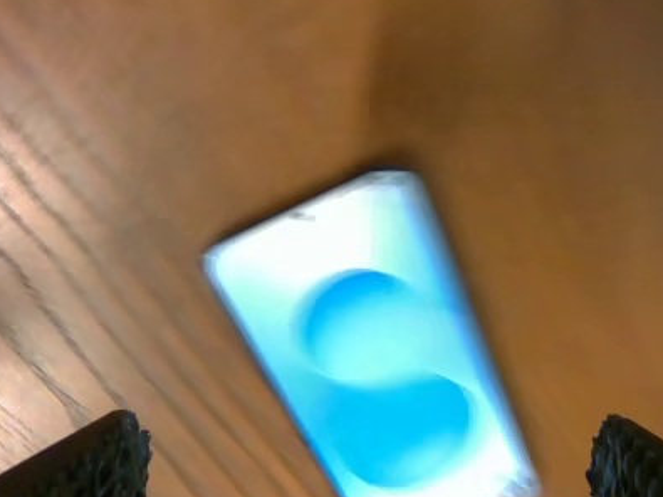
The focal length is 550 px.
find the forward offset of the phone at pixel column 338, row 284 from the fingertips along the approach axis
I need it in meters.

0.09 m

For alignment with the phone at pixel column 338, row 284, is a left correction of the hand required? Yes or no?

Yes

